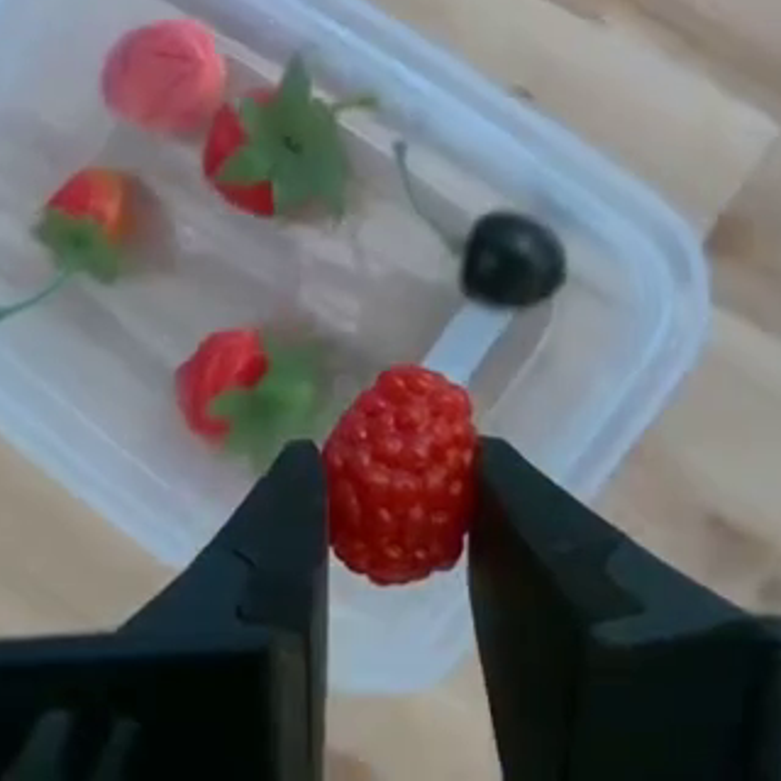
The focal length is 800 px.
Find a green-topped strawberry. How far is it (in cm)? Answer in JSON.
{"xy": [277, 167], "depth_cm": 18.9}
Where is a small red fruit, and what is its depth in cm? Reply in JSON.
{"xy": [401, 440], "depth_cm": 10.1}
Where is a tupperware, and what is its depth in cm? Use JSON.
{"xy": [81, 423], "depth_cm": 20.0}
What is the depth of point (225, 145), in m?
0.187
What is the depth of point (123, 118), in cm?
23.0
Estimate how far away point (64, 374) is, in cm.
24.4
